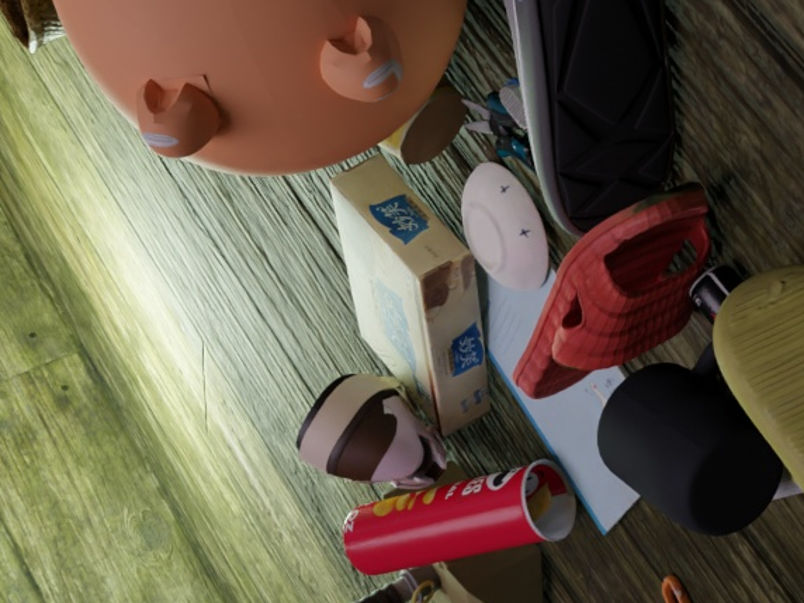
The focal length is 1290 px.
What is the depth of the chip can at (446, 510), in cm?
114.4
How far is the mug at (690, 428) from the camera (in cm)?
81.1
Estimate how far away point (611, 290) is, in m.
0.786
